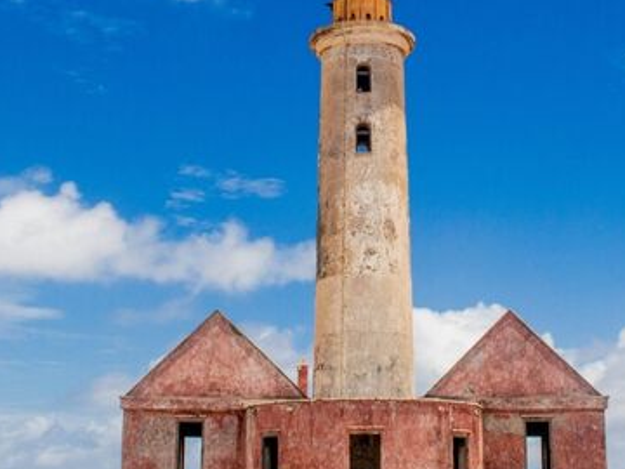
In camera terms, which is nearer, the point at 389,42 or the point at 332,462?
the point at 332,462

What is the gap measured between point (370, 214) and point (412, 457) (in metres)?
7.23

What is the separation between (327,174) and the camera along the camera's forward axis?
33.0m

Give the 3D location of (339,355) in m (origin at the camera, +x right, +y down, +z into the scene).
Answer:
(0.73, 3.27, 31.66)

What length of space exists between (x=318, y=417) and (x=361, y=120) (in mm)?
8963

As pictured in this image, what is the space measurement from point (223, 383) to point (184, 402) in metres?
1.22

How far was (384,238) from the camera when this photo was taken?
32.2 meters

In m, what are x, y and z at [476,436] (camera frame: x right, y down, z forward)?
(4.31, 5.32, 30.52)

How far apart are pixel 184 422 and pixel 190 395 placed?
0.80m

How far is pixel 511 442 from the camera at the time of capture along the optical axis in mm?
33451

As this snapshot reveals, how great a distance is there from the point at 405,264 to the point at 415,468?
253 inches

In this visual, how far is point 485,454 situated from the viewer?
33293mm

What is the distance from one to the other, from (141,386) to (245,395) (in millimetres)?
2965

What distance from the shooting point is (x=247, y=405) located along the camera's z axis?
31613mm

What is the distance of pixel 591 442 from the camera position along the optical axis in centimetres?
3347

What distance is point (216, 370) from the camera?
111 feet

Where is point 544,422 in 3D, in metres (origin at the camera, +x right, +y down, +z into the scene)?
(6.78, 5.51, 33.88)

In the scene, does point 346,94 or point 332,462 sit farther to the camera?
point 346,94

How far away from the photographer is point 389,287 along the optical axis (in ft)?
105

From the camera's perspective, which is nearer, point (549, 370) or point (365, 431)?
point (365, 431)

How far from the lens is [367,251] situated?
1261 inches
